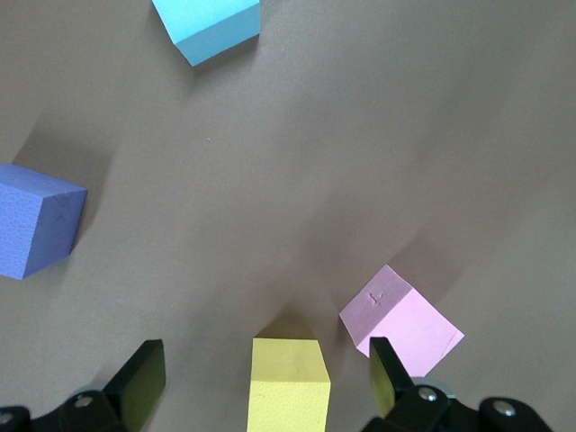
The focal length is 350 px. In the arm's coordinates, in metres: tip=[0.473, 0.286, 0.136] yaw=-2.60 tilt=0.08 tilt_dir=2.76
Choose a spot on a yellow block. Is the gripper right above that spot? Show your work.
Yellow block: at (290, 383)
Going straight down, the gripper lands at: (268, 257)
Offset right in the image ≈ 0.016 m
Offset up in the image ≈ -0.081 m
Image right, in the arm's axes = (cos(yaw), sin(yaw)) = (cos(-2.60), sin(-2.60)) = (-0.857, -0.516)
Image up, in the arm's axes = (-sin(yaw), cos(yaw)) = (0.516, -0.857)
Move = offset right × image right + offset up × image up = 0.016 × (-0.857, -0.516) + (-0.081) × (0.516, -0.857) = (-0.056, 0.061) m
Target = tip + move = (0.473, 0.286) + (-0.056, 0.061) = (0.417, 0.347) m
Distance to move = √((-0.056)² + 0.061²) = 0.083 m
Lined up (within 0.02 m)? 0.083 ≥ 0.02, so no
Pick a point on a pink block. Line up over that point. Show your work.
Pink block: at (402, 321)
Going straight down, the gripper lands at: (268, 257)
Offset right in the image ≈ 0.101 m
Offset up in the image ≈ -0.036 m
Image right, in the arm's axes = (cos(yaw), sin(yaw)) = (cos(-2.60), sin(-2.60)) = (-0.857, -0.516)
Image up, in the arm's axes = (-sin(yaw), cos(yaw)) = (0.516, -0.857)
Move = offset right × image right + offset up × image up = 0.101 × (-0.857, -0.516) + (-0.036) × (0.516, -0.857) = (-0.105, -0.021) m
Target = tip + move = (0.473, 0.286) + (-0.105, -0.021) = (0.368, 0.265) m
Distance to move = √((-0.105)² + (-0.021)²) = 0.107 m
Lined up already (within 0.02 m)? 0.107 ≥ 0.02, so no
